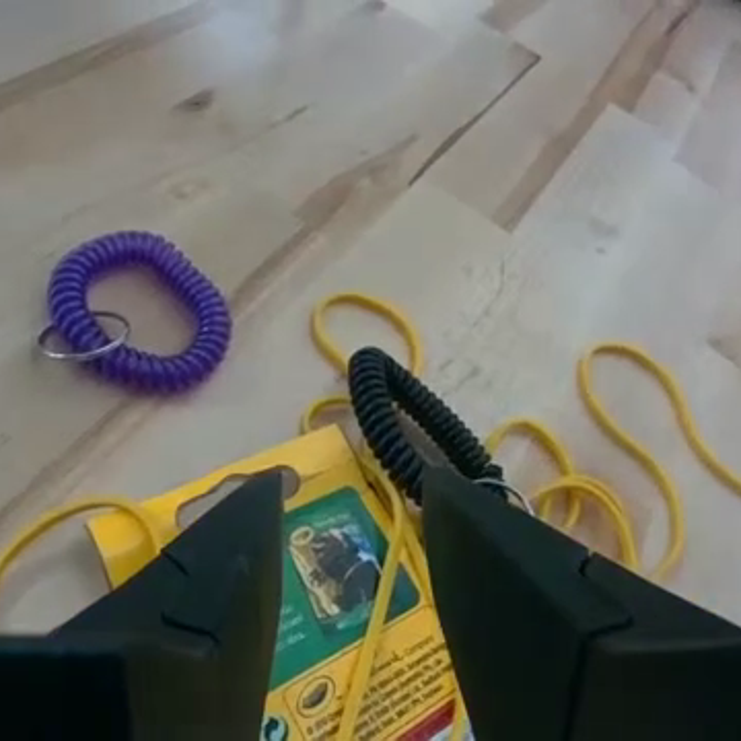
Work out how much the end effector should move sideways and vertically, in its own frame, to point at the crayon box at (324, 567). 0.4 centimeters left, 4.0 centimeters down.
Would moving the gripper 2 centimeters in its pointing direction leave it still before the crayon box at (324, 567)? Yep.
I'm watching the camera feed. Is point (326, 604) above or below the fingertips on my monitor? Below.
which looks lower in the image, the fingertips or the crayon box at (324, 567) The crayon box at (324, 567).
